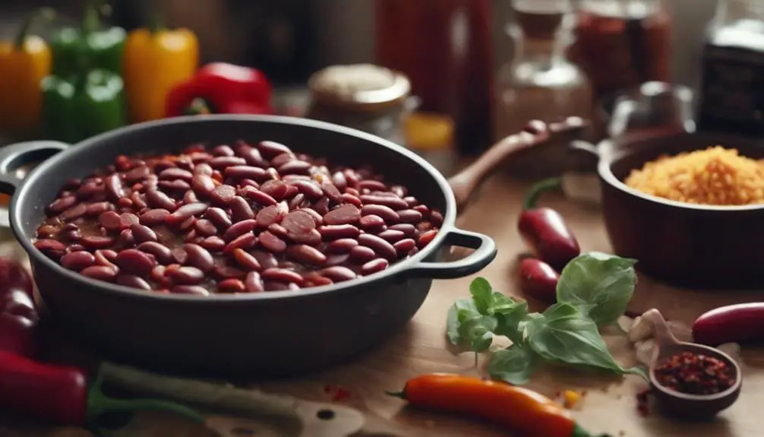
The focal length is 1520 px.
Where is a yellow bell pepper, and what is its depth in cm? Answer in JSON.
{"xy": [156, 68], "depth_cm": 126.2}
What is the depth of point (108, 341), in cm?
83.5
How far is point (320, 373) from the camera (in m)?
0.864
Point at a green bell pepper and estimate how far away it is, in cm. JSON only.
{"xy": [83, 106], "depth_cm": 118.3}
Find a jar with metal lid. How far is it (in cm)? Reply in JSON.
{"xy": [361, 99], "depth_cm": 106.8}
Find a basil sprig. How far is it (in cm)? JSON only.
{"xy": [552, 327], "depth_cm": 86.3}
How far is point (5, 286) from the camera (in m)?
0.895
